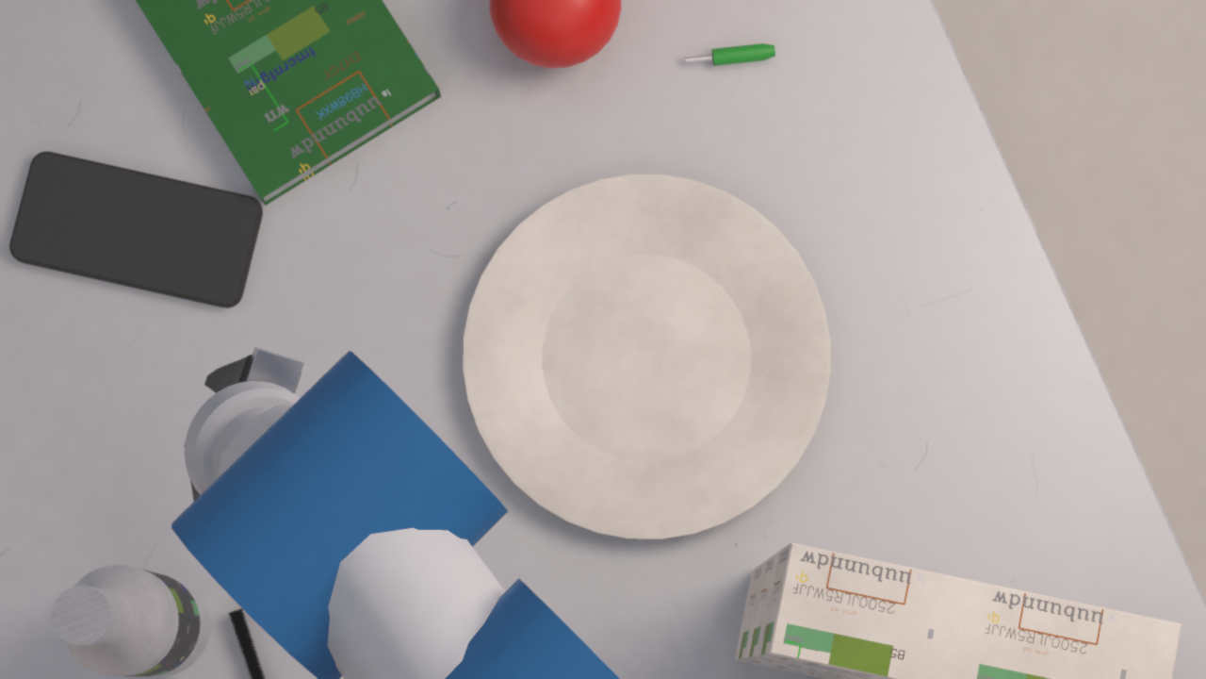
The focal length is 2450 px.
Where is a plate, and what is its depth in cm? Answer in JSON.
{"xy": [646, 356], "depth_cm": 148.5}
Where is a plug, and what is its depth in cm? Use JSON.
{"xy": [736, 55], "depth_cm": 150.5}
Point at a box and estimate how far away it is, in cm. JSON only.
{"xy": [934, 626], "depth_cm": 118.1}
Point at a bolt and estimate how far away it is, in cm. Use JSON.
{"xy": [246, 644], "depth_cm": 145.2}
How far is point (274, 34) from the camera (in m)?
1.49
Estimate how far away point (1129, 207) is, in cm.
215.8
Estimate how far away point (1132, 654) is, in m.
1.18
